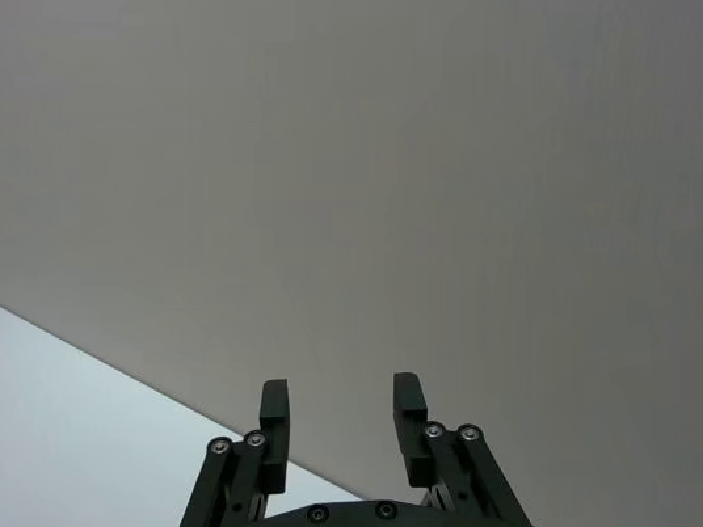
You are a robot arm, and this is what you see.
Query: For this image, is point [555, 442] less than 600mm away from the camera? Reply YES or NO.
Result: YES.
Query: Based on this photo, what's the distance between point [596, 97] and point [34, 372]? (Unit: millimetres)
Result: ~536mm
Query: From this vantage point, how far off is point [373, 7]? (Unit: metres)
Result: About 0.258m from the camera.
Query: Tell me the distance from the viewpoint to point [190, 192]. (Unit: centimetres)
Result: The camera is 37.8cm from point [190, 192].
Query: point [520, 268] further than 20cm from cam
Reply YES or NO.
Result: YES.
